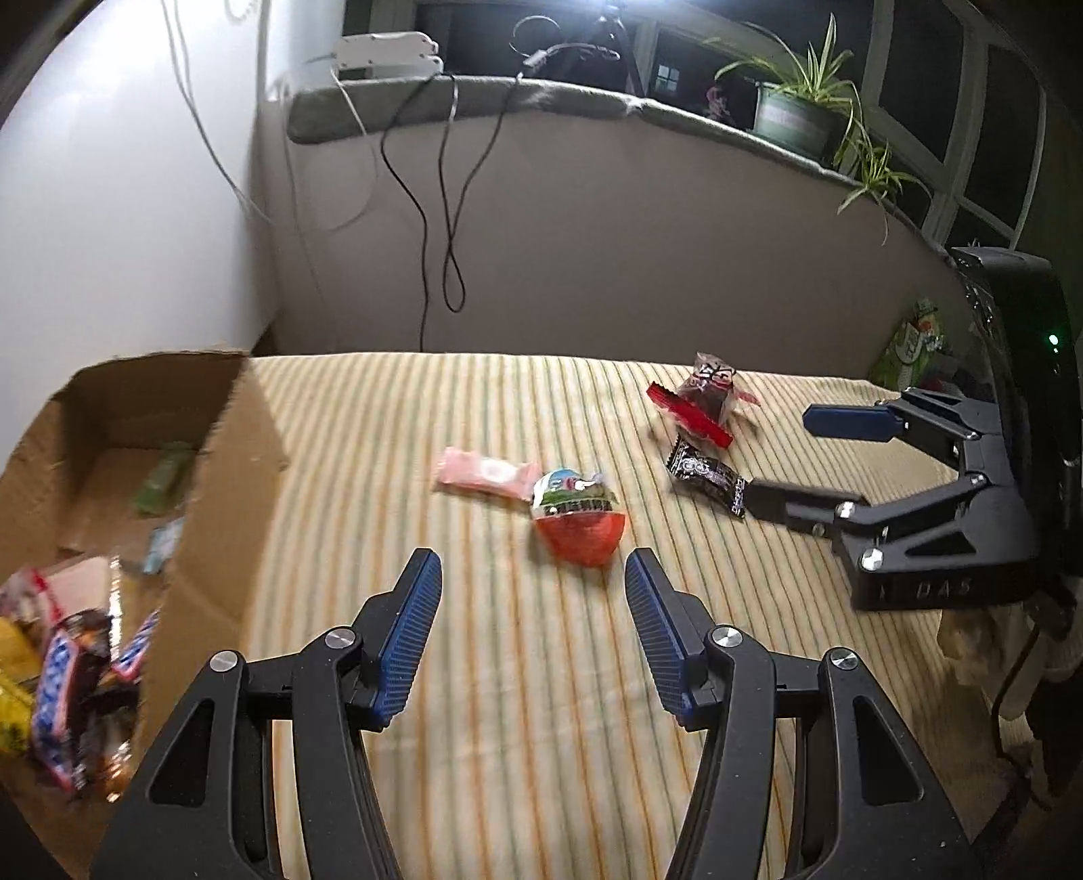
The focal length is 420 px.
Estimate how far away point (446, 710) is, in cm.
12.5
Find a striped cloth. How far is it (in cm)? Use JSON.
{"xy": [515, 732], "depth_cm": 12.3}
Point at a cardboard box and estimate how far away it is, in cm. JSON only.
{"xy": [224, 488], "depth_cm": 11.9}
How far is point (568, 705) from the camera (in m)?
0.132
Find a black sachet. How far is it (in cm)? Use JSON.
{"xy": [708, 476], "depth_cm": 20.2}
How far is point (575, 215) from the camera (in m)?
0.472
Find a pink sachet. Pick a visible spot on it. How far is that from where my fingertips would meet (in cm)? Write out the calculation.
Where the fingertips would meet: at (533, 558), depth: about 13.1 cm
Pink sachet: at (482, 472), depth: about 19.3 cm
Forward = object depth - fingertip depth = 19.3 - 13.1 = 6.2 cm
Right of the fingertips: about -2.3 cm
Down from the fingertips: about -2.4 cm
Straight-line distance = sqrt(forward^2 + right^2 + down^2) = sqrt(6.2^2 + (-2.3)^2 + (-2.4)^2) = 7.0 cm
